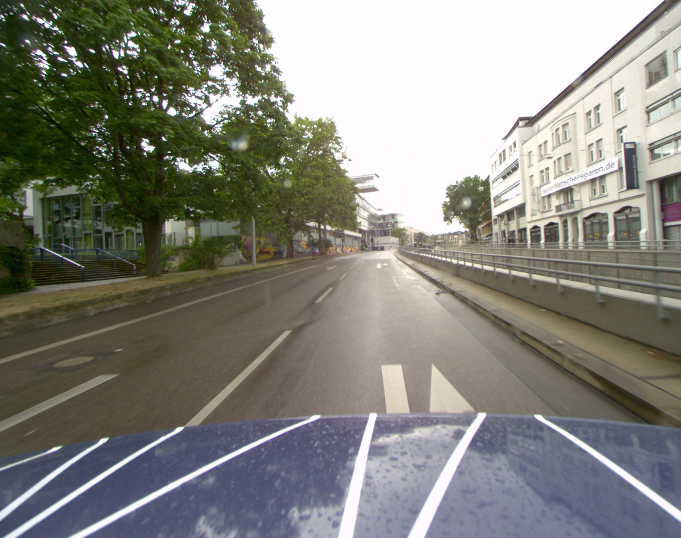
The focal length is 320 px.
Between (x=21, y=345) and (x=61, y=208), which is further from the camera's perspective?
(x=61, y=208)

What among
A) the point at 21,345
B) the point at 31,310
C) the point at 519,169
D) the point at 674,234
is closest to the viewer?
the point at 21,345

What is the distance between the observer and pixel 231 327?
297 inches

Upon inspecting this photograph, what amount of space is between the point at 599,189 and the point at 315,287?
3217cm

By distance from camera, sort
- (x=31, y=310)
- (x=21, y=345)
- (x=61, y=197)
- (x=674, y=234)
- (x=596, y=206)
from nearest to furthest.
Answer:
(x=21, y=345) → (x=31, y=310) → (x=674, y=234) → (x=596, y=206) → (x=61, y=197)

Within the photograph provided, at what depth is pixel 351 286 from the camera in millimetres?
13092

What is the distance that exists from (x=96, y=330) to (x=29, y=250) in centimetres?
1391

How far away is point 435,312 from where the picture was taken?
760cm

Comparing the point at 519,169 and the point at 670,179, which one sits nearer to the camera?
the point at 670,179

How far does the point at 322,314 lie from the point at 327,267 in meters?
17.6

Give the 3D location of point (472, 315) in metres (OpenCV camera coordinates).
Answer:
(2.99, 1.04, 7.02)

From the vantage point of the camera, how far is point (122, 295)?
1163 centimetres

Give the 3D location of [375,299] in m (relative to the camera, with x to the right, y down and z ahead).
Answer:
(1.13, 0.93, 9.93)

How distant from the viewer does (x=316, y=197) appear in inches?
1008

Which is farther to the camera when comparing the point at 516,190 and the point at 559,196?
the point at 516,190

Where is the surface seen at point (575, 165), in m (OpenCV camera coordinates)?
(25.53, -11.15, 31.81)

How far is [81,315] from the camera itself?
9.30m

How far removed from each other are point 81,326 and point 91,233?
36726mm

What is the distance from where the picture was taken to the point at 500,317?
6090 millimetres

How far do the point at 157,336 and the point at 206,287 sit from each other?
790cm

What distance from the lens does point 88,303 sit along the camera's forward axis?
10159 millimetres

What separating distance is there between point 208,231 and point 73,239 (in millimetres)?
14875

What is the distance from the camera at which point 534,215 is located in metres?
42.2
